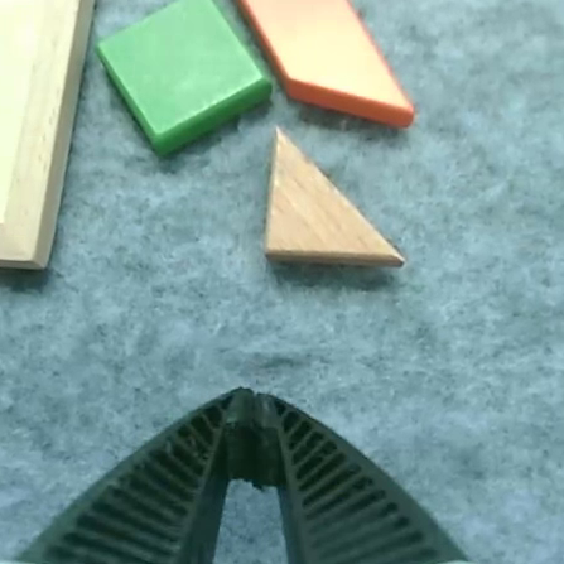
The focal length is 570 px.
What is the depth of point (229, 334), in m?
0.15
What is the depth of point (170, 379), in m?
0.15
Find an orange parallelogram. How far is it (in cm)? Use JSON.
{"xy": [328, 61], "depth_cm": 15.4}
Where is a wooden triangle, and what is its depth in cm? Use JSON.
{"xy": [314, 225], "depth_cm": 14.4}
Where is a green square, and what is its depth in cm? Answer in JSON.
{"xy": [182, 70], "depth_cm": 15.4}
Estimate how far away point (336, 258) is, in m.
0.14
